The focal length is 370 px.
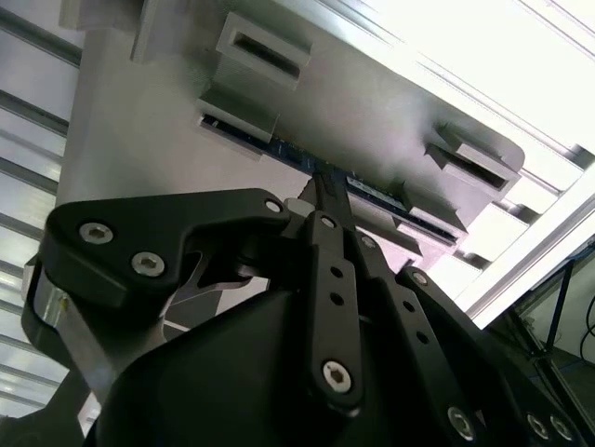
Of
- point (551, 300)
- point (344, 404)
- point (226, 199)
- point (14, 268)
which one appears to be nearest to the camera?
point (344, 404)

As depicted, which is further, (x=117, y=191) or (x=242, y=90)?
(x=117, y=191)

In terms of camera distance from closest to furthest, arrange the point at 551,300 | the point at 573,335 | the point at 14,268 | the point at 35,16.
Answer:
the point at 35,16 → the point at 14,268 → the point at 551,300 → the point at 573,335

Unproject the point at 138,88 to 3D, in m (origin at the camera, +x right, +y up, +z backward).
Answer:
(-0.076, 0.064, -0.176)

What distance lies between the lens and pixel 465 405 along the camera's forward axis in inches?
2.84

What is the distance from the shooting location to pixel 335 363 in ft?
0.224

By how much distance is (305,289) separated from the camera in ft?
0.293

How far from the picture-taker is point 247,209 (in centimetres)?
11.1

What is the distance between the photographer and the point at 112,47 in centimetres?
16.7

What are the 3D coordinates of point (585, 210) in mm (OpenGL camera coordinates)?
(166, 5, -209)

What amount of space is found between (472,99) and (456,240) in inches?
2.75

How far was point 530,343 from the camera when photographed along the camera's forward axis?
1032 mm

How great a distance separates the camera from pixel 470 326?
0.108 meters

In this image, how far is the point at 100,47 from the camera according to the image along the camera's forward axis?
0.548 ft

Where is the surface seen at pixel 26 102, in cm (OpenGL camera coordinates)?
(-14.2, 6.2, -19.1)

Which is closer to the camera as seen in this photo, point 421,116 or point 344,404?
point 344,404

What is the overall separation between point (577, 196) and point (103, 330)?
0.239 metres

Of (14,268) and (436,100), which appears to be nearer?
(436,100)

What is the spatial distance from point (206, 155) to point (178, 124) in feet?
0.067

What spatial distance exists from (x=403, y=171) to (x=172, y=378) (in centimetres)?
16.3

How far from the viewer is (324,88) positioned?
17.3 centimetres

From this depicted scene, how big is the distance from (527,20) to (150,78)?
17.2 centimetres

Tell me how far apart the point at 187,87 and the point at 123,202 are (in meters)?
0.105
